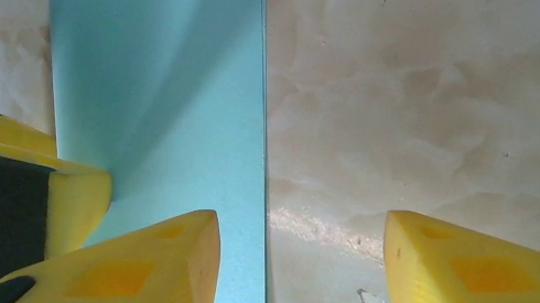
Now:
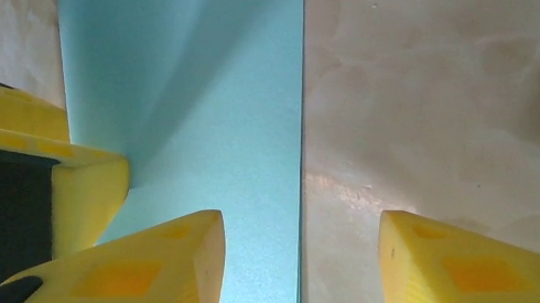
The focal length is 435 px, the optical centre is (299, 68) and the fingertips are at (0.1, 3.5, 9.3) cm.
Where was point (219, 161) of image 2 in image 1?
[195, 170]
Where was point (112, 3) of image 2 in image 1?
[102, 39]
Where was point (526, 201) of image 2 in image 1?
[439, 193]
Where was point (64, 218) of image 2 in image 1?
[57, 221]
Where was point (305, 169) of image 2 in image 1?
[269, 176]
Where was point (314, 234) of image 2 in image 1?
[278, 229]
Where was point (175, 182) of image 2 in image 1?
[154, 192]
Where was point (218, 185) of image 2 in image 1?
[193, 191]
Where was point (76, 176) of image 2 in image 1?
[69, 183]
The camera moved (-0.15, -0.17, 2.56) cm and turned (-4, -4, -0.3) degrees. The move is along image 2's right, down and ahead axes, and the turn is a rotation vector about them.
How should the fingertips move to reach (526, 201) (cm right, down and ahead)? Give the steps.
Match in image 1: (439, 193)
Lens distortion: small
Without the rotation = (439, 193) rotated by (4, 4, 0.3) degrees = (470, 164)
Disparity in x = 470 - 526 = -56 px
Pixels from centre = 470 - 299 = 171 px
Depth = (focal length × move right - pixels from centre × move ahead) / disparity = (435 × (-0.15) - 171 × 2.56) / (-56) = (-65.25 - 437.76) / (-56) = -503.01 / (-56) = 9.0 cm
Right of the camera = (x - centre x) × depth / focal length = (526 - 299) × 9.0 / 435 = 4.7 cm
Down from the camera = (y - centre y) × depth / focal length = (201 - 68) × 9.0 / 435 = 2.8 cm
Offset = (right, down, depth) - fingertips = (4.7, 2.8, 9.0) - (0.1, 3.5, 9.3) = (4.6, -0.7, -0.3) cm
Between the fingers? maybe
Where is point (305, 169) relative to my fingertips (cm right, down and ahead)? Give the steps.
Match in image 1: (269, 176)
Lens distortion: small
Without the rotation = (269, 176) rotated by (4, 4, 0.3) degrees = (299, 144)
Disparity in y = 144 - 169 = -25 px
Pixels from centre = 144 - 68 = 76 px
Depth = (focal length × move down - pixels from centre × move ahead) / disparity = (435 × (-0.17) - 76 × 2.56) / (-25) = (-73.95 - 194.56) / (-25) = -268.51 / (-25) = 10.7 cm
Right of the camera = (x - centre x) × depth / focal length = (305 - 299) × 10.7 / 435 = 0.1 cm
Down from the camera = (y - centre y) × depth / focal length = (169 - 68) × 10.7 / 435 = 2.5 cm
Offset = (right, down, depth) - fingertips = (0.1, 2.5, 10.7) - (0.1, 3.5, 9.3) = (0.0, -1.0, 1.4) cm
Between the fingers? no
